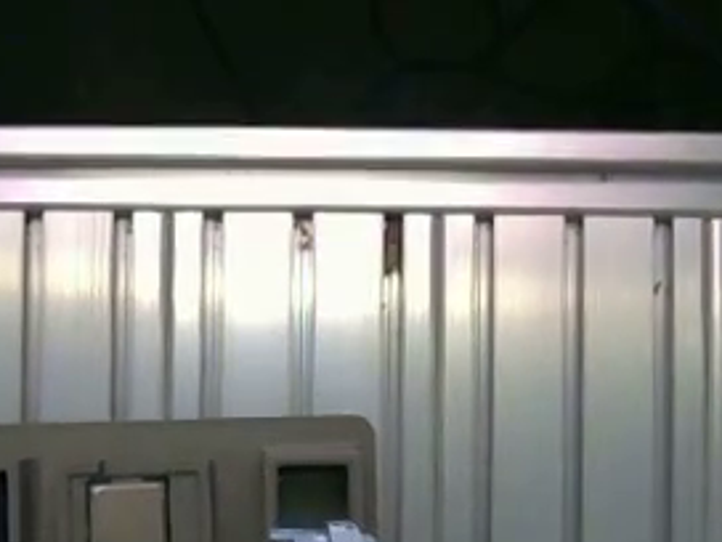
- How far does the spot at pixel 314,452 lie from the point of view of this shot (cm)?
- 43.4 centimetres.
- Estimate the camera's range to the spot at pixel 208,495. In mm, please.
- 438 millimetres.
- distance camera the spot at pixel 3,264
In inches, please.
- 18.2 inches.
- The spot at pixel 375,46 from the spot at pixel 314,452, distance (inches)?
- 37.7 inches.
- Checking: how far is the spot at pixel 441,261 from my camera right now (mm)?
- 477 millimetres.
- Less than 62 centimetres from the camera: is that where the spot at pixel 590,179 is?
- Yes.
